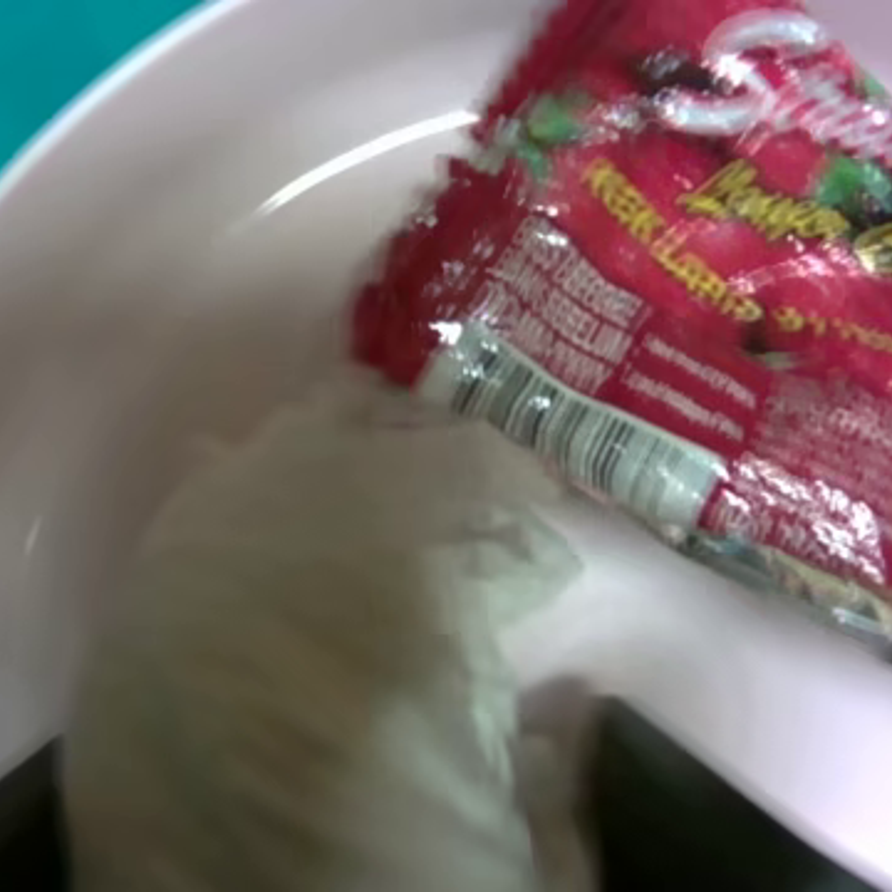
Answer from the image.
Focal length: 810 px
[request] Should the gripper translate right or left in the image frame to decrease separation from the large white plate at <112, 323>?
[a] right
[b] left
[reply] [b]
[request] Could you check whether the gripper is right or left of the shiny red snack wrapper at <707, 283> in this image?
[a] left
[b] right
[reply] [a]
